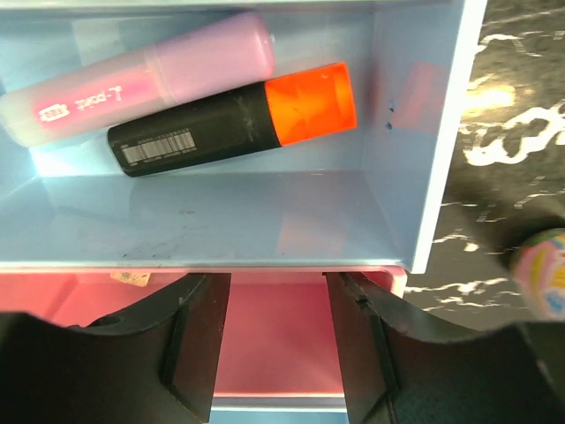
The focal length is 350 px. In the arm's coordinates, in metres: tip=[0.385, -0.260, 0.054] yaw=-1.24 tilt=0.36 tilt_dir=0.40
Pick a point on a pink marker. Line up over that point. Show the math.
Pink marker: at (226, 55)
Going straight down, the gripper lands at: (282, 216)
Error right in the image ≈ -0.019 m
Error up in the image ≈ 0.080 m
Image right, in the arm's axes = (cos(yaw), sin(yaw)) = (cos(-1.24), sin(-1.24)) = (0.325, -0.946)
Image up, in the arm's axes = (-sin(yaw), cos(yaw)) = (0.946, 0.325)
Move = error right · image right + error up · image up = -0.019 · (0.325, -0.946) + 0.080 · (0.946, 0.325) = (0.070, 0.044) m
New position = tip + move = (0.385, -0.260) + (0.070, 0.044) = (0.455, -0.216) m
Distance to move = √(0.070² + 0.044²) = 0.083 m
Lined up already (within 0.02 m)? 0.083 ≥ 0.02, so no
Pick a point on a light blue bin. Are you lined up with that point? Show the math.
Light blue bin: at (348, 200)
Going straight down, the gripper lands at: (282, 216)
Error right in the image ≈ 0.027 m
Error up in the image ≈ 0.027 m
Image right, in the arm's axes = (cos(yaw), sin(yaw)) = (cos(-1.24), sin(-1.24)) = (0.325, -0.946)
Image up, in the arm's axes = (-sin(yaw), cos(yaw)) = (0.946, 0.325)
Move = error right · image right + error up · image up = 0.027 · (0.325, -0.946) + 0.027 · (0.946, 0.325) = (0.034, -0.017) m
New position = tip + move = (0.385, -0.260) + (0.034, -0.017) = (0.419, -0.277) m
Distance to move = √(0.034² + (-0.017)²) = 0.038 m
Lined up (within 0.02 m)? 0.038 ≥ 0.02, so no
